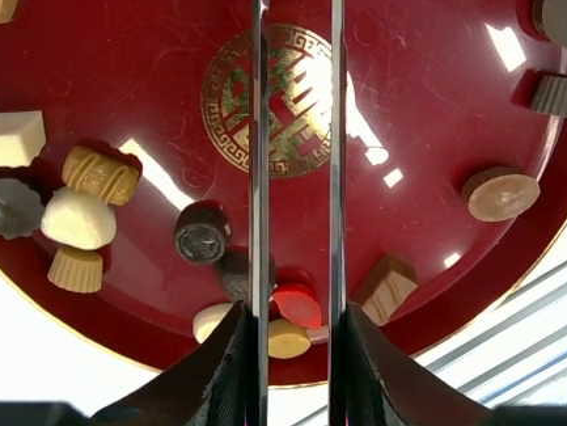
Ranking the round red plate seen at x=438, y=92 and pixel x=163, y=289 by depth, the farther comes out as pixel x=163, y=289.
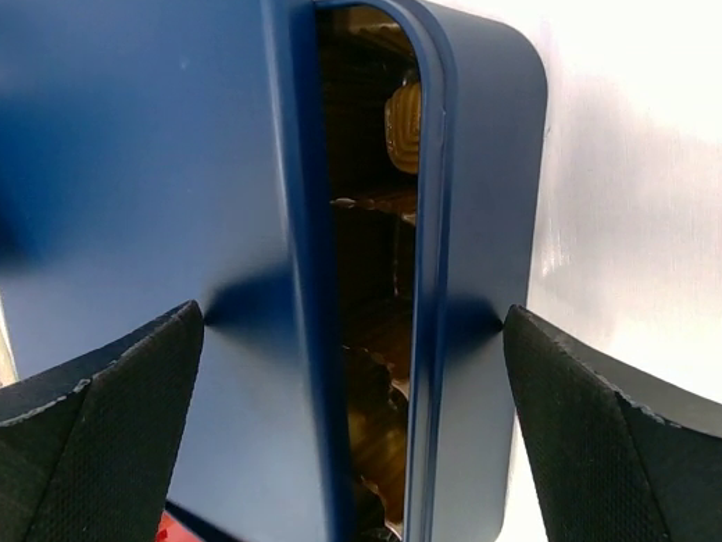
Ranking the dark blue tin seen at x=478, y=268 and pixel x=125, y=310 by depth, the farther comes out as pixel x=125, y=310.
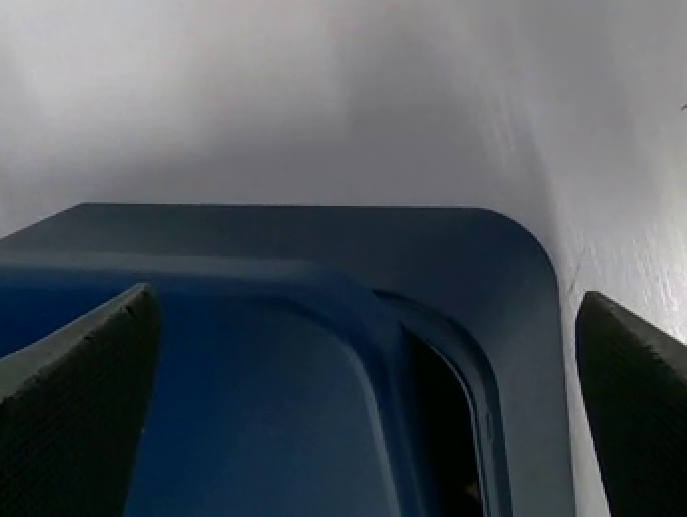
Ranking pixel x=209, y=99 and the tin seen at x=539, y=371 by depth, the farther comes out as pixel x=209, y=99.
